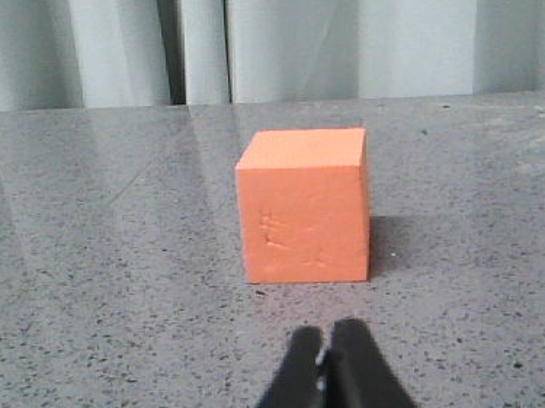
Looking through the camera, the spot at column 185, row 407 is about 27.5 centimeters away.
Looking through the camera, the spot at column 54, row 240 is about 43.4 centimeters away.
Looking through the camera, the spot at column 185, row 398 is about 28.0 centimeters away.
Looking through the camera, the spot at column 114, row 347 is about 31.9 centimeters away.
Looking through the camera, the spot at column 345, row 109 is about 64.0 centimeters away.
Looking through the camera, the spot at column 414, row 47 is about 64.7 centimeters away.
